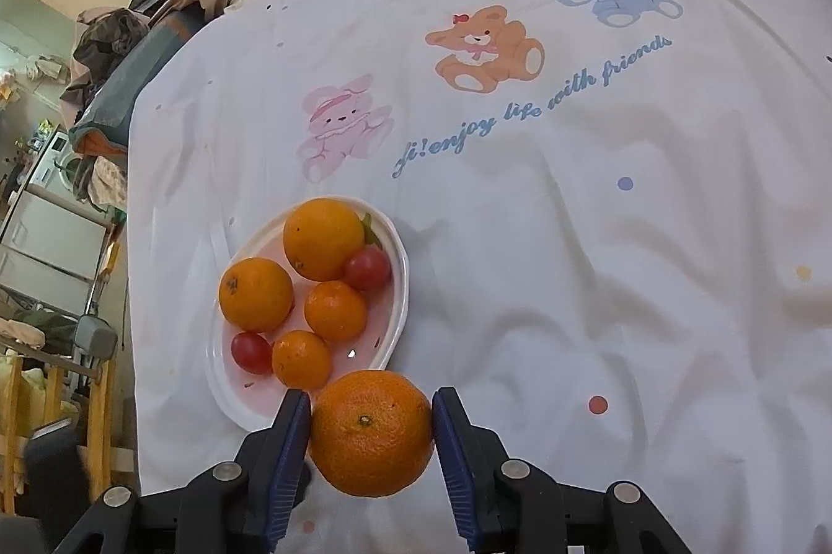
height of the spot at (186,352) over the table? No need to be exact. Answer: approximately 24mm
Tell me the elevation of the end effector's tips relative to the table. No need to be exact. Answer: approximately 99mm
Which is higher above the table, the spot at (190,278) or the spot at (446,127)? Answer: the spot at (190,278)
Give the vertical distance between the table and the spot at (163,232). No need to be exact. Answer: approximately 45mm
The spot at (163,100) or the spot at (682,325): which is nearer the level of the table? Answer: the spot at (682,325)
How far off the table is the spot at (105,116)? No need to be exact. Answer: approximately 182mm
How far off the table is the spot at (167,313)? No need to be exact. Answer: approximately 32mm
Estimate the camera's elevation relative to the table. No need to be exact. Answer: approximately 211mm
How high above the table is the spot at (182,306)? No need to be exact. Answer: approximately 26mm
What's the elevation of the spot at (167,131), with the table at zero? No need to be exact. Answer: approximately 80mm
